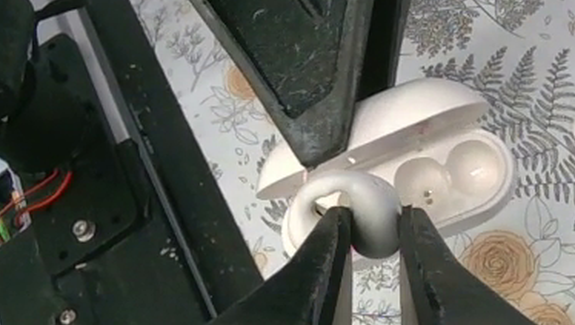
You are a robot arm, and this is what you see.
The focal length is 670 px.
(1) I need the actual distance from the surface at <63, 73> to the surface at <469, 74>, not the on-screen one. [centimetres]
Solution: 30.3
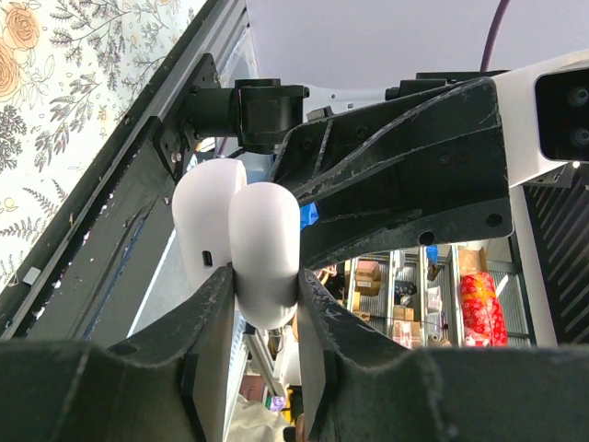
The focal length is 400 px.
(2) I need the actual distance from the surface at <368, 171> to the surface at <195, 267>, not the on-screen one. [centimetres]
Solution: 8.5
